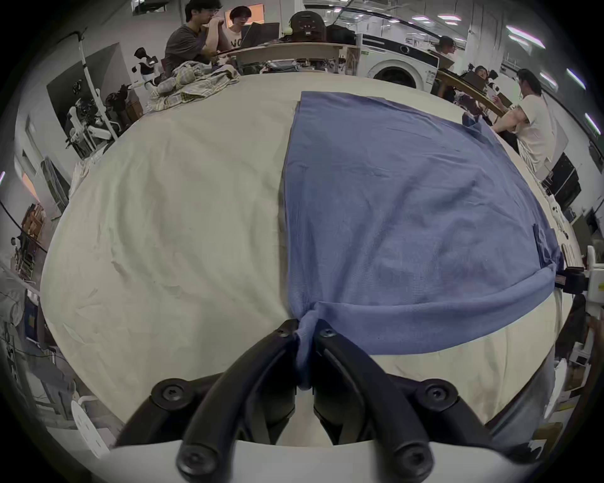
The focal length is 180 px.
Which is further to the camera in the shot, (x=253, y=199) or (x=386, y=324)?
(x=253, y=199)

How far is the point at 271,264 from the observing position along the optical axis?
0.13 metres

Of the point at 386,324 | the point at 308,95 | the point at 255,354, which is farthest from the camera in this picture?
the point at 308,95

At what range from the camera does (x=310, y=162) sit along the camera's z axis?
186 mm

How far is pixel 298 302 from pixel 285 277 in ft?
0.07

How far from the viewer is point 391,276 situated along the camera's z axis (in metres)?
0.13

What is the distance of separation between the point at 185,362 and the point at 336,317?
124 mm

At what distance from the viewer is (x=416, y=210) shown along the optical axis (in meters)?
0.15

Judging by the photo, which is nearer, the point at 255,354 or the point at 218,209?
the point at 255,354

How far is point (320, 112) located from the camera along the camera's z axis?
10.25 inches

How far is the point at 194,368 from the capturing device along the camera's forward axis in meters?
0.10

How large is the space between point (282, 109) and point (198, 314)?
0.34 metres

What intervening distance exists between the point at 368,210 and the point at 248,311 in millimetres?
130

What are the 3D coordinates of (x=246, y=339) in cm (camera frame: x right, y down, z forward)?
(-4.0, 7.0, 11.2)

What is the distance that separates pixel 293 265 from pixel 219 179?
0.13 m

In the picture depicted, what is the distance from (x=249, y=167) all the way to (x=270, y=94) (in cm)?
30.6

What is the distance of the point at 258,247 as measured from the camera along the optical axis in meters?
0.14

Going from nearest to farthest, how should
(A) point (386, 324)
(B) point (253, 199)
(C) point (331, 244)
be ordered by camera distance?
(A) point (386, 324) → (C) point (331, 244) → (B) point (253, 199)

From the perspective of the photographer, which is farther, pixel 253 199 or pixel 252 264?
pixel 253 199

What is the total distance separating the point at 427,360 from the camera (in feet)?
0.33

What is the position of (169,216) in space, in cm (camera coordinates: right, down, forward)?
(-14.1, -2.7, 15.6)

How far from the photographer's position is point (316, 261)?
13.5 cm

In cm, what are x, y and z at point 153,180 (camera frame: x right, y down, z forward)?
(-21.0, -8.7, 18.7)
